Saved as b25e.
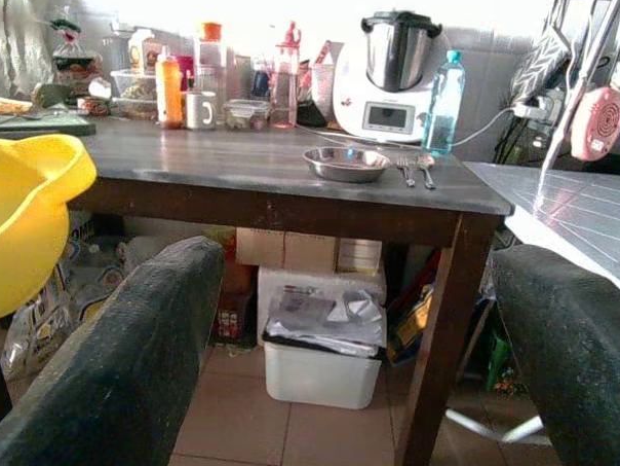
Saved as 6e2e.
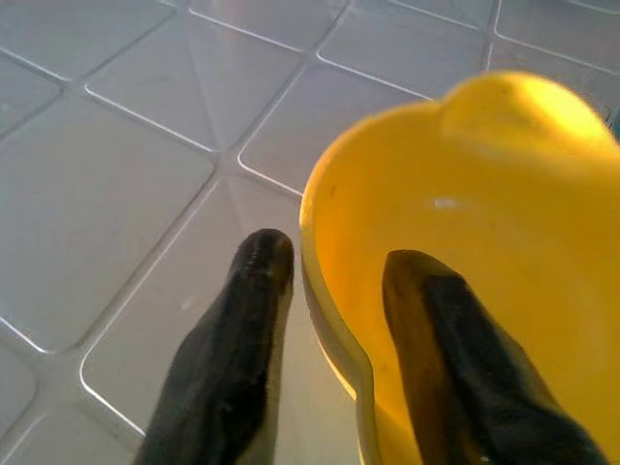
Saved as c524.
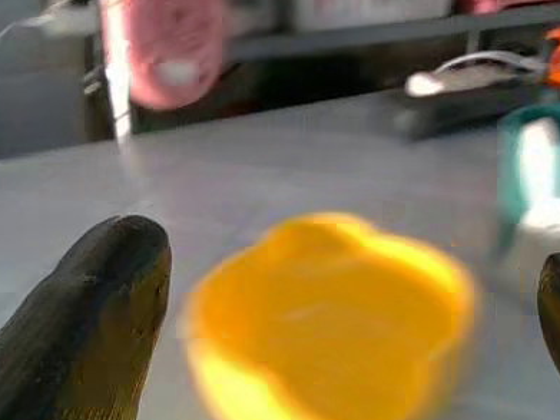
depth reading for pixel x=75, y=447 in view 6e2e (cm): 12
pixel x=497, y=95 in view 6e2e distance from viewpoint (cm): 13
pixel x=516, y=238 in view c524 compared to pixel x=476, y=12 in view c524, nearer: pixel x=516, y=238 in view c524
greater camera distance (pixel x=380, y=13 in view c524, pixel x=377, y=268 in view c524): pixel x=380, y=13 in view c524
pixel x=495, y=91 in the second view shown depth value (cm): 13
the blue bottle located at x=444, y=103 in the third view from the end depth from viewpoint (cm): 92
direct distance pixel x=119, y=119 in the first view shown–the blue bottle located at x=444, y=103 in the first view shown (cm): 80
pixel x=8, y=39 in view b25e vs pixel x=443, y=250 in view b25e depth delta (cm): 48
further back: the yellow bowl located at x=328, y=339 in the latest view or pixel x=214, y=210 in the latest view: pixel x=214, y=210 in the latest view
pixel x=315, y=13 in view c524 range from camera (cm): 68
